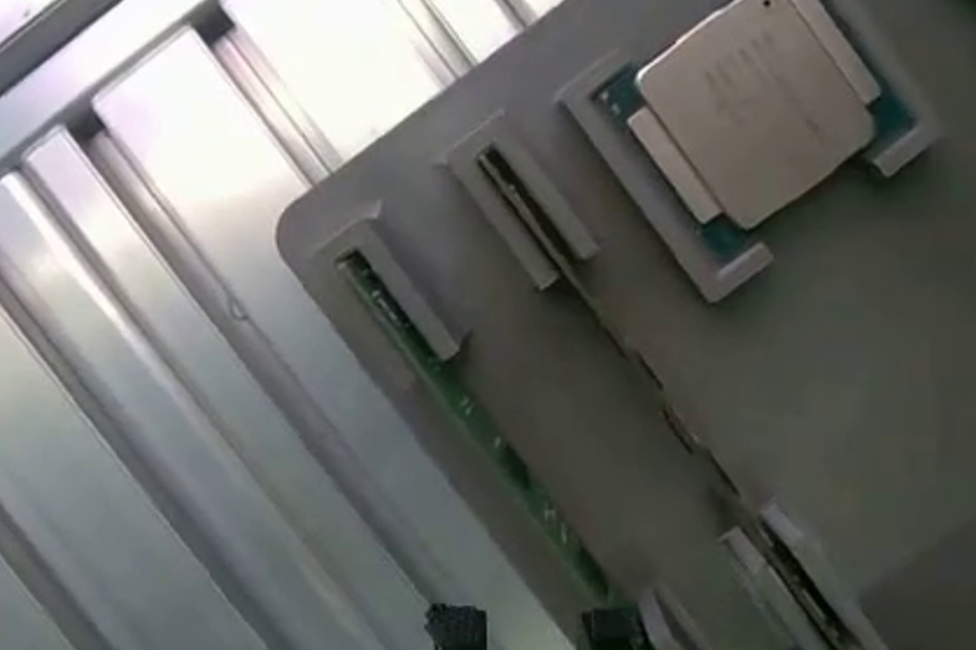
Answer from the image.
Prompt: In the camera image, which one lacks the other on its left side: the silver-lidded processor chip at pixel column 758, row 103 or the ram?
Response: the ram

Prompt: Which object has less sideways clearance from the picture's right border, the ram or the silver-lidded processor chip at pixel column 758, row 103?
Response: the silver-lidded processor chip

